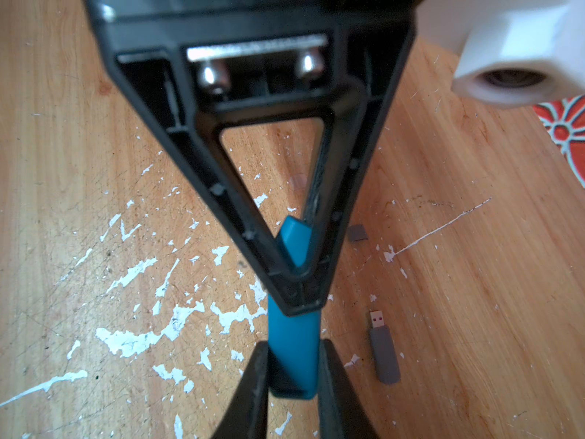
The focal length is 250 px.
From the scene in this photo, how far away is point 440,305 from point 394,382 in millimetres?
87

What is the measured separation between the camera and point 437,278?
25.6 centimetres

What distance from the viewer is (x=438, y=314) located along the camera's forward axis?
0.243 meters

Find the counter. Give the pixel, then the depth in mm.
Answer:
(46, 132), 211 mm

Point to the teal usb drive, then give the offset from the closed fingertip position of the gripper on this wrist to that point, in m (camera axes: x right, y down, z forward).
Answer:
(293, 335), offset (-0.002, -0.007, 0.001)

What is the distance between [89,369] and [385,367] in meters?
0.222

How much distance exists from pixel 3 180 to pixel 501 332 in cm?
46.7

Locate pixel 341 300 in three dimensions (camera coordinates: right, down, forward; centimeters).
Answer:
(4.4, 6.9, 22.5)

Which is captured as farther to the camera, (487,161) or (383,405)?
(487,161)

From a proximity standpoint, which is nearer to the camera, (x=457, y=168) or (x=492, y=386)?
(x=492, y=386)

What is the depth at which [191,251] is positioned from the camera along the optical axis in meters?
0.208

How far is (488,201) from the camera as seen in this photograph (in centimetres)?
31.0

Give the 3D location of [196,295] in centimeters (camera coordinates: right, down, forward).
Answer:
(-7.7, 5.6, 19.9)

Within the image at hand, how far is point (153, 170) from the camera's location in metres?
0.222

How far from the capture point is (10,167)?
0.646 ft

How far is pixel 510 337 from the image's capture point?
254 mm

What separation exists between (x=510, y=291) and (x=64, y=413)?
0.407 metres

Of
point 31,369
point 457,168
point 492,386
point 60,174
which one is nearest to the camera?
point 31,369

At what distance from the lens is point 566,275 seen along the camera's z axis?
0.990ft
